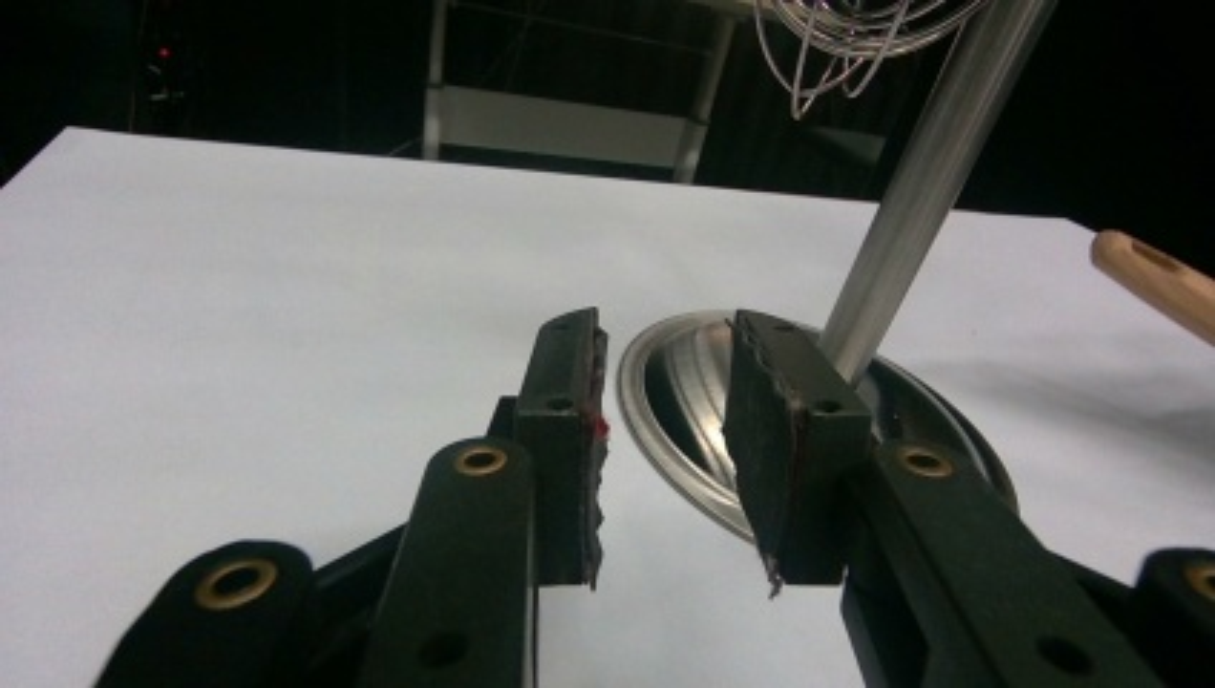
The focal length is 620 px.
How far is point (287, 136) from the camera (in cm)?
156.0
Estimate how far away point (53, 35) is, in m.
1.067
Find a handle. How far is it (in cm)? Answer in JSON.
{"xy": [1161, 279], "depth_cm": 21.3}
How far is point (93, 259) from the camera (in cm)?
22.8
